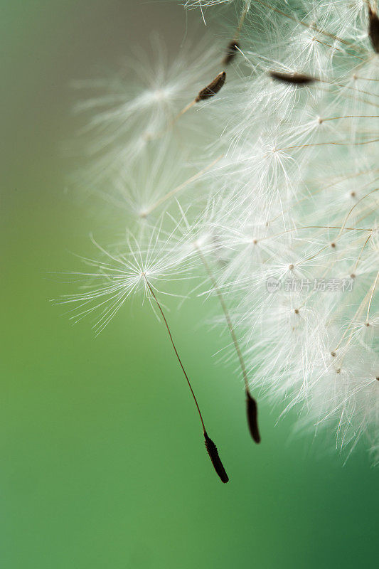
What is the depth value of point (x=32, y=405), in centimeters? 4.6cm.
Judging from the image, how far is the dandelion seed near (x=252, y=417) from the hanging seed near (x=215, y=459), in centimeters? 0.5cm.
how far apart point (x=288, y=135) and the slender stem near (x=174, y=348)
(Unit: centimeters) 1.7cm.
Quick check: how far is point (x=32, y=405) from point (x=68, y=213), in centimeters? 1.7cm.
